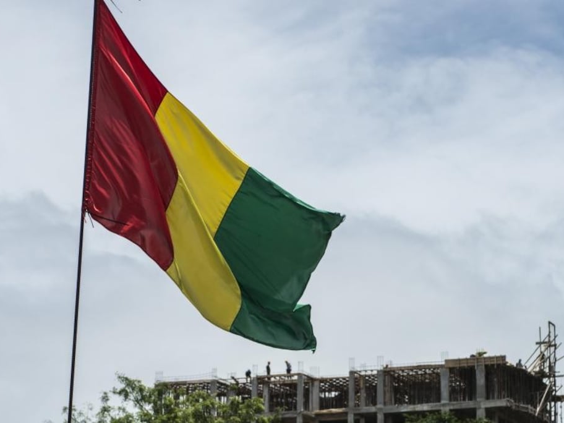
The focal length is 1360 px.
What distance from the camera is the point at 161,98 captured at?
68.0ft

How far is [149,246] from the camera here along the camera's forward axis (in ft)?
64.7

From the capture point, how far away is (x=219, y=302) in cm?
2037

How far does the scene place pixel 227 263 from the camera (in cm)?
2096

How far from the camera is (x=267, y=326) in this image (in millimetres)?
21046

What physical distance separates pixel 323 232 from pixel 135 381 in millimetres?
35052

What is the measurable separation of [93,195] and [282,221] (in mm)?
3729

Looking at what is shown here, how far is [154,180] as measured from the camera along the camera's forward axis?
20.2 meters

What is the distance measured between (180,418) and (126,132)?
35492 millimetres

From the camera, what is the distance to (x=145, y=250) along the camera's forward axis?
776 inches

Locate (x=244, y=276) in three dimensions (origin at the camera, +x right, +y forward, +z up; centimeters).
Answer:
(-58, 2098, -99)

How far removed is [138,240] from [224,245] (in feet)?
6.52

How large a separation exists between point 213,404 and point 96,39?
38983mm

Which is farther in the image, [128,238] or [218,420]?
[218,420]

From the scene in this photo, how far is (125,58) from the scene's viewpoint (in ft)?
65.4

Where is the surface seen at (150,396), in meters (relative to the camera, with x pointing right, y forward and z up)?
(-5.32, 55.15, -7.50)

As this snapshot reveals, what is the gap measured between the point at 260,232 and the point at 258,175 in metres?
0.91

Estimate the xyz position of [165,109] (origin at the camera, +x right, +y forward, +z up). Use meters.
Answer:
(-1.78, 20.83, 1.56)

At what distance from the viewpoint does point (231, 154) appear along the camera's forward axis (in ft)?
70.3

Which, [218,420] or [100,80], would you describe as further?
[218,420]

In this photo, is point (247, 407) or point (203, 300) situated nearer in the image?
point (203, 300)
